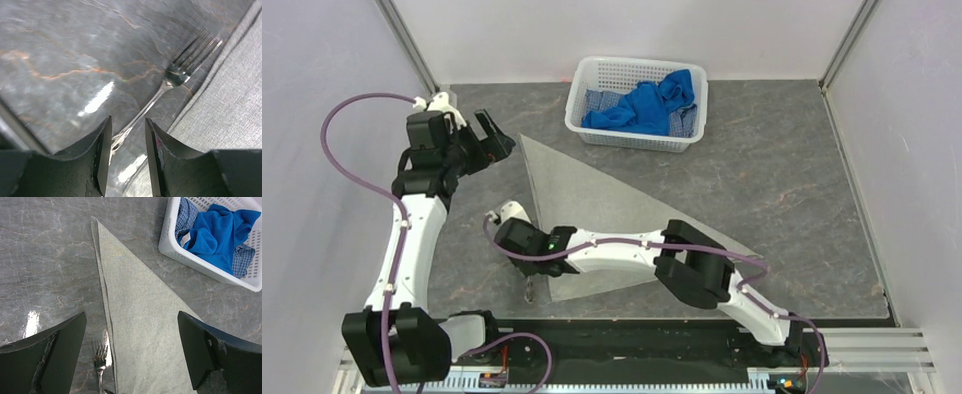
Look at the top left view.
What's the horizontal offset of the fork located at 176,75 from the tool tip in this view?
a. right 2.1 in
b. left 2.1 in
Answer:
a
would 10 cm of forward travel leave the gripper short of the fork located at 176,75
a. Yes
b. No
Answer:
b
